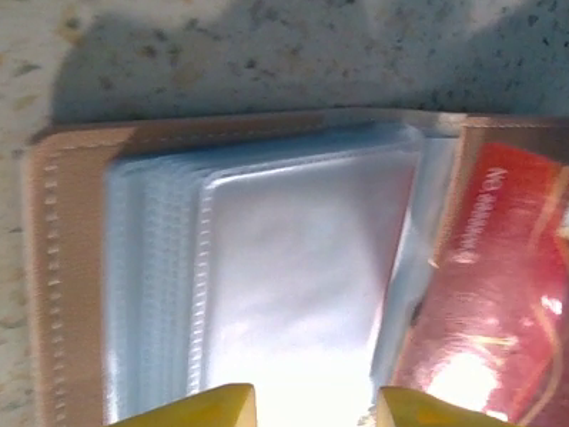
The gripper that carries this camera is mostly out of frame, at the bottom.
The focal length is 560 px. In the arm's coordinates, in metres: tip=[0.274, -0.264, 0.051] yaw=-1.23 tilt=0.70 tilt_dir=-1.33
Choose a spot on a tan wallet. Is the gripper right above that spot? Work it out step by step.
Tan wallet: pixel (69, 160)
Where the gripper would land: (232, 332)
Error right in the image ≈ -0.020 m
Error up in the image ≈ 0.041 m
Image right, in the arm's axes = (cos(yaw), sin(yaw)) = (cos(-1.23), sin(-1.23)) = (0.334, -0.942)
Image up, in the arm's axes = (-sin(yaw), cos(yaw)) = (0.942, 0.334)
Move = error right × image right + error up × image up = -0.020 × (0.334, -0.942) + 0.041 × (0.942, 0.334) = (0.032, 0.033) m
New position = tip + move = (0.274, -0.264) + (0.032, 0.033) = (0.306, -0.231) m
Distance to move = √(0.032² + 0.033²) = 0.046 m
Lined up (within 0.02 m)? 0.046 ≥ 0.02, so no
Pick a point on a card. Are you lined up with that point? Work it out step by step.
Card: pixel (562, 260)
Where the gripper would land: (232, 332)
Error right in the image ≈ 0.076 m
Error up in the image ≈ -0.003 m
Image right, in the arm's axes = (cos(yaw), sin(yaw)) = (cos(-1.23), sin(-1.23)) = (0.334, -0.942)
Image up, in the arm's axes = (-sin(yaw), cos(yaw)) = (0.942, 0.334)
Move = error right × image right + error up × image up = 0.076 × (0.334, -0.942) + (-0.003) × (0.942, 0.334) = (0.023, -0.073) m
New position = tip + move = (0.274, -0.264) + (0.023, -0.073) = (0.297, -0.337) m
Distance to move = √(0.023² + (-0.073)²) = 0.077 m
Lined up (within 0.02 m)? 0.077 ≥ 0.02, so no
